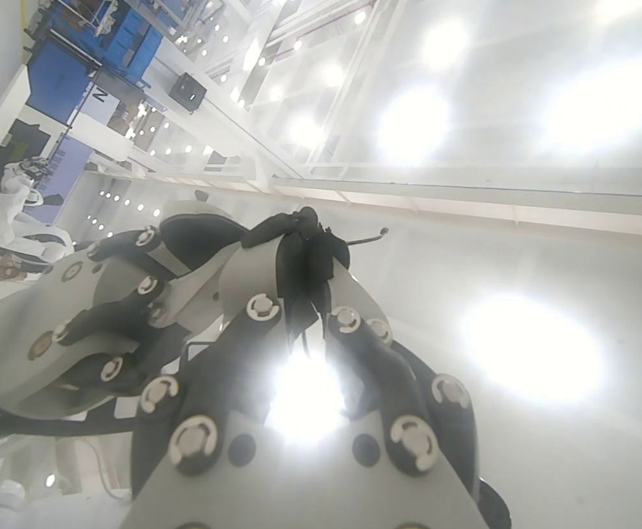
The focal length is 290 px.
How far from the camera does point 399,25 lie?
4412 mm

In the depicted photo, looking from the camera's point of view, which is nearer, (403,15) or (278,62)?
(403,15)

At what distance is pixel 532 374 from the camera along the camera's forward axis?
2.487 metres

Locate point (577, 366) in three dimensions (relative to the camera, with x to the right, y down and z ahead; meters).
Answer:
(1.949, 0.759, 2.325)

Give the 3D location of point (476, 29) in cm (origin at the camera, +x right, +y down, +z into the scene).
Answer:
(199.7, -305.4, 358.0)

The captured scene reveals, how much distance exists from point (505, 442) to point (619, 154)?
2.501m

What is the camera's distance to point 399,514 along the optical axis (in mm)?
60

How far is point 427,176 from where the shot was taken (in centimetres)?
349.1

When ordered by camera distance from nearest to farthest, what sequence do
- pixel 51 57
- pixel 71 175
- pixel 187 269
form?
pixel 187 269 < pixel 51 57 < pixel 71 175

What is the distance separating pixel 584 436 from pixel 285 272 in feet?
9.969

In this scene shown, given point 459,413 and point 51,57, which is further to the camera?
point 51,57

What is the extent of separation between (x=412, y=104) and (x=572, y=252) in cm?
266.4

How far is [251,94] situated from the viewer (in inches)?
231.54

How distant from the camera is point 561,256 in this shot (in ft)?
8.505

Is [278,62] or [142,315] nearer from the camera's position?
[142,315]

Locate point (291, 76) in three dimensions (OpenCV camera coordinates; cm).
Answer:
(-60.7, -376.8, 546.5)

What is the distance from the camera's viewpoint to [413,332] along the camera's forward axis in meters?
3.216

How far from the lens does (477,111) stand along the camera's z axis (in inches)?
128.97

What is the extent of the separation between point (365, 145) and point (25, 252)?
13.026 feet

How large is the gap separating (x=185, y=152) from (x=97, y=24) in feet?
8.292

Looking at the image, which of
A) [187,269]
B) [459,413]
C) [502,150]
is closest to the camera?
[459,413]

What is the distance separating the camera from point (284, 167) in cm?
532.1

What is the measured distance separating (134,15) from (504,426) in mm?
7185
